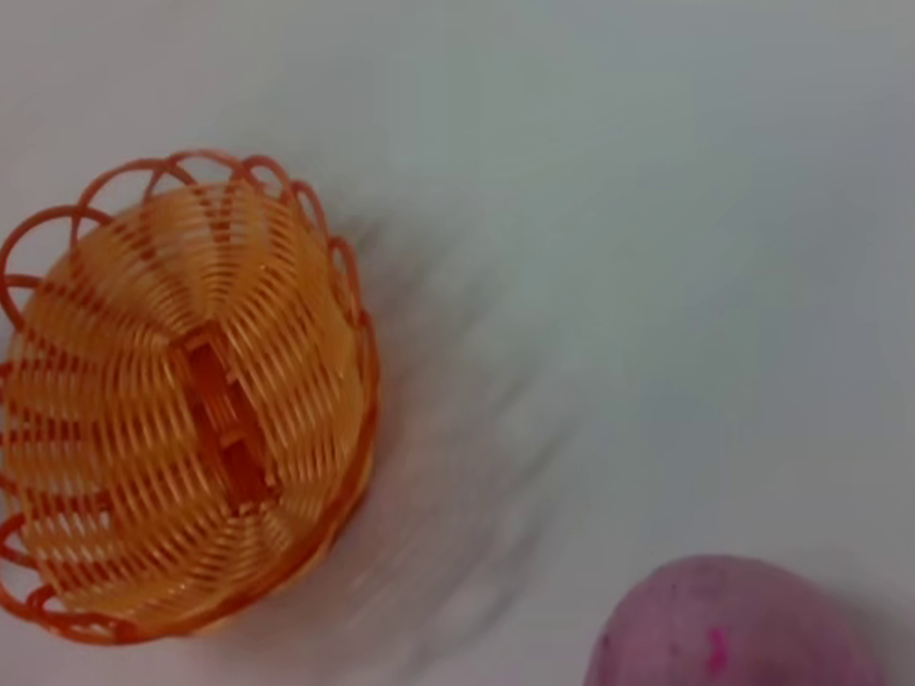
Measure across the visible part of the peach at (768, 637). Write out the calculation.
Actual size ≈ 5.5 cm
Endpoints: (601, 637), (862, 637)
Apparent size = 862 − 601 = 261 px
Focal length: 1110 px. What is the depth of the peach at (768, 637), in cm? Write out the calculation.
Depth = focal length × actual size / apparent size = 1110 × 5.5 / 261 = 23.4 cm
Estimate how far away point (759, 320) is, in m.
0.319
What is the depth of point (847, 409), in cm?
29.5
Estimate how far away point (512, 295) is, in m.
0.353
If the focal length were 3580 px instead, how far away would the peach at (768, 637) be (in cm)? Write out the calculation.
Depth = focal length × actual size / apparent size = 3580 × 5.5 / 261 = 75.4 cm
